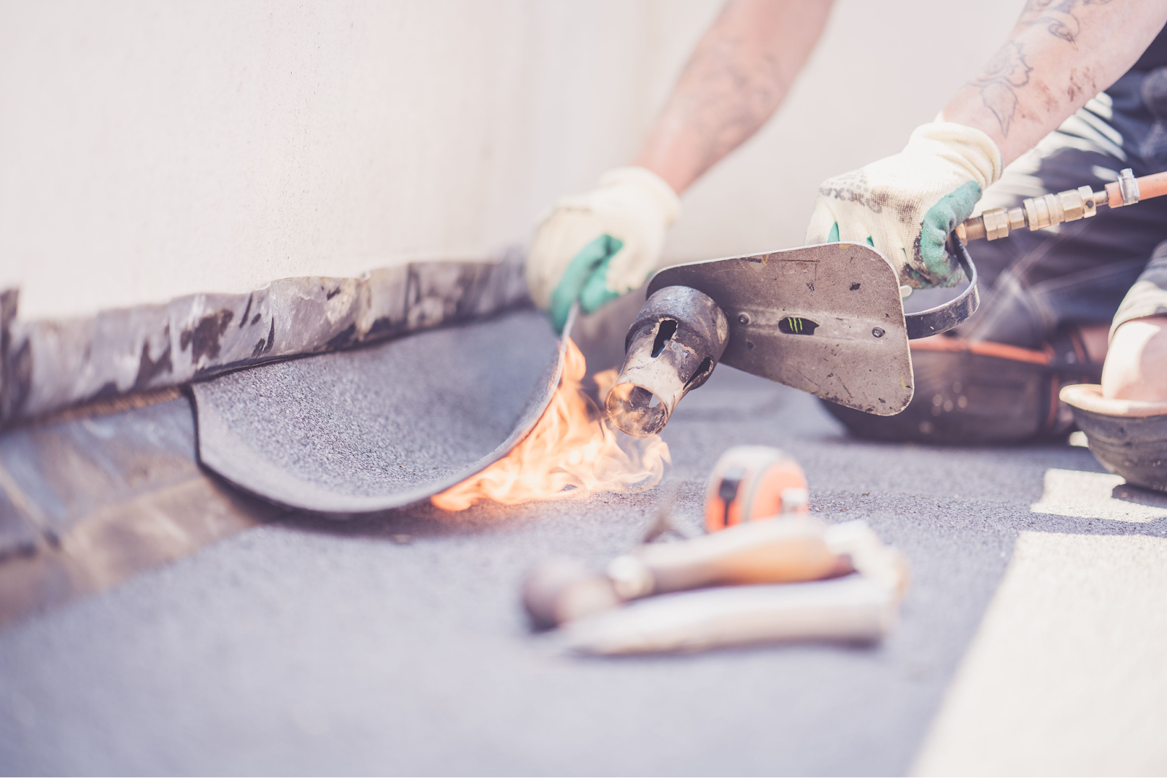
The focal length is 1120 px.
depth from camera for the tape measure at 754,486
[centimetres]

69.8

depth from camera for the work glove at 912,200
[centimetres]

84.2

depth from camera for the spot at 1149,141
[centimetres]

112.4

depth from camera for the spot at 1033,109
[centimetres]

91.0

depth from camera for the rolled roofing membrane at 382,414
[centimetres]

92.5

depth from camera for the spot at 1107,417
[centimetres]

95.0

